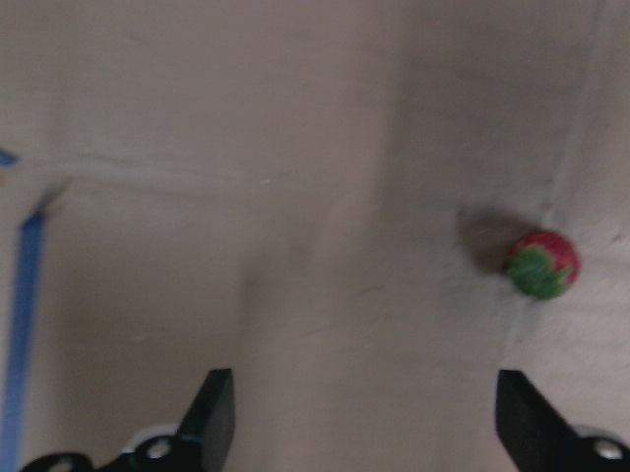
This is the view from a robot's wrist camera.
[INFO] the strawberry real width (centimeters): 3.5
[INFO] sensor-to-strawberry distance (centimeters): 23.3
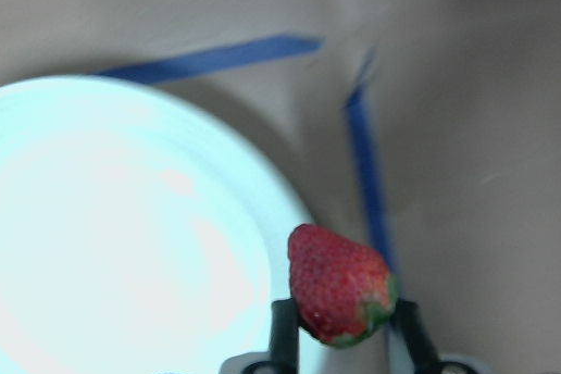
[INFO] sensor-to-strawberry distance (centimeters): 14.4
